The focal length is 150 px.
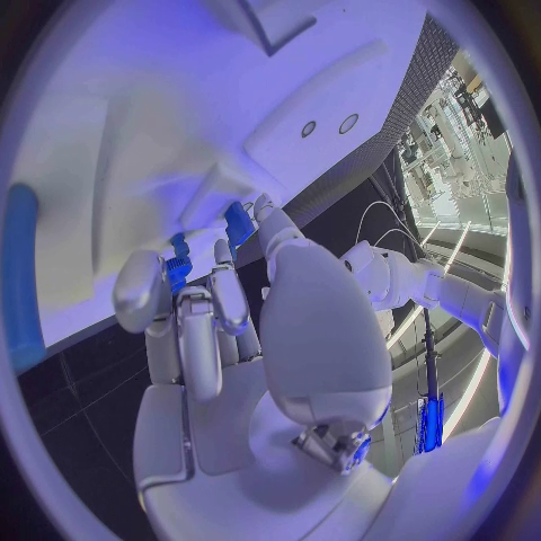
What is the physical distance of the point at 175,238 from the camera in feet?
0.392

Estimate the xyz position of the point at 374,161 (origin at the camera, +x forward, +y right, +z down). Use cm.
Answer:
(29.7, 28.5, -22.6)

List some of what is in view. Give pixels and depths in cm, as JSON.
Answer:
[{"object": "small blue block", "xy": [239, 221], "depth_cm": 11.9}]

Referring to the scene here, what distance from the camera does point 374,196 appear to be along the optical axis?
1.795 ft

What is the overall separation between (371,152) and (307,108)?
0.265m

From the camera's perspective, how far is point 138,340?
1.746 feet

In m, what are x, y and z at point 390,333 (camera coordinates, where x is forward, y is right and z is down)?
(0.957, 1.025, 0.416)

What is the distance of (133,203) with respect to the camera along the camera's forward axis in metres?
0.062

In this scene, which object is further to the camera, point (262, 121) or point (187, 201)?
point (187, 201)

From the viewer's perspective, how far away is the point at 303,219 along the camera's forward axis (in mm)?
454

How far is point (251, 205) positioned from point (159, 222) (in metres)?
0.087

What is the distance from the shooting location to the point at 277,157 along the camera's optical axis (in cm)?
9.9

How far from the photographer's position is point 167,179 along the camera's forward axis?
0.068 metres

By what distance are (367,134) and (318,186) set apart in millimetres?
117

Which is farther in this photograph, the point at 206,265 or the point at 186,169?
the point at 206,265

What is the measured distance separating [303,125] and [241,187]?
5.9 cm

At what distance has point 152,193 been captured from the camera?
0.222 ft

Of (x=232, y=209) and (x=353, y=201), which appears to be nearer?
(x=232, y=209)
